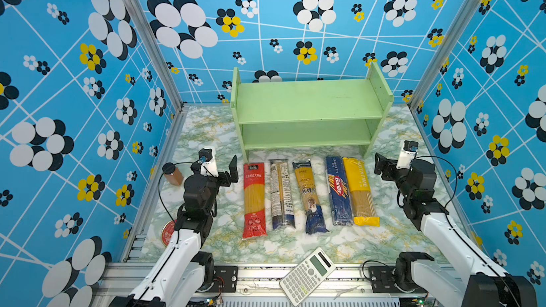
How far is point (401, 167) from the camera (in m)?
0.75
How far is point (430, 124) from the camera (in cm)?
111.7
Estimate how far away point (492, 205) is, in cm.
80.4
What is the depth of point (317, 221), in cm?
82.5
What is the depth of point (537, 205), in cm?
66.4
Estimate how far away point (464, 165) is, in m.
0.93
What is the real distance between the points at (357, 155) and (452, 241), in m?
0.55
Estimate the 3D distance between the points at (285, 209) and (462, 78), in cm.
83.1
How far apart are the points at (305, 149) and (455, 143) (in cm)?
59.5
